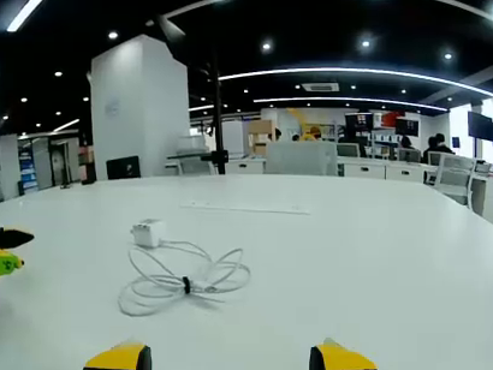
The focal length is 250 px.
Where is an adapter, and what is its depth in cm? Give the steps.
Location: (148, 234)
Edge pixels: (132, 233), (164, 233)
Size in pixels = 164 - 132 = 32 px
Actual size ≈ 4.7 cm
Depth = focal length * actual size / size in pixels = 250 * 4.7 / 32 = 36.7 cm
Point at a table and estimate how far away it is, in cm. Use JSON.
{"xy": [417, 268], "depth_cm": 23.6}
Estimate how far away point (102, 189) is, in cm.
111.2
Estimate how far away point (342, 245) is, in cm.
32.1
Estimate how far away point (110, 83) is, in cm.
261.1
